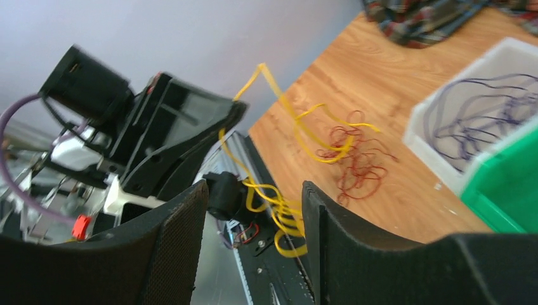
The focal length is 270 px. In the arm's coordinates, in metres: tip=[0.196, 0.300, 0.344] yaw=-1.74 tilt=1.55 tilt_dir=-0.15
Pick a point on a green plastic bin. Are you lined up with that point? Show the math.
Green plastic bin: pixel (499, 195)
Where the gripper would land if it went straight down: (423, 291)
Gap right in the image ≈ 0.126 m
Gap up in the image ≈ 0.094 m
Image right, in the arm's axes = (cos(yaw), sin(yaw)) = (cos(-1.74), sin(-1.74)) = (-0.168, -0.986)
Image up, in the arm's axes = (-sin(yaw), cos(yaw)) = (0.986, -0.168)
Move = gap right × image right + gap up × image up = 0.126 × (-0.168, -0.986) + 0.094 × (0.986, -0.168) = (0.072, -0.140) m
New position = tip + move = (0.196, 0.300) + (0.072, -0.140) = (0.268, 0.160) m
Distance to move = √(0.072² + (-0.140)²) = 0.157 m
Lined up (within 0.02 m)? 0.157 ≥ 0.02, so no
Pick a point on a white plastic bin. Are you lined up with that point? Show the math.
White plastic bin: pixel (511, 58)
Where the gripper would land if it went straight down: (423, 291)
Gap right in the image ≈ 0.209 m
Gap up in the image ≈ 0.239 m
Image right, in the arm's axes = (cos(yaw), sin(yaw)) = (cos(-1.74), sin(-1.74)) = (-0.168, -0.986)
Image up, in the arm's axes = (-sin(yaw), cos(yaw)) = (0.986, -0.168)
Move = gap right × image right + gap up × image up = 0.209 × (-0.168, -0.986) + 0.239 × (0.986, -0.168) = (0.201, -0.246) m
New position = tip + move = (0.196, 0.300) + (0.201, -0.246) = (0.397, 0.054) m
Distance to move = √(0.201² + (-0.246)²) = 0.318 m
Lined up (within 0.02 m)? 0.318 ≥ 0.02, so no
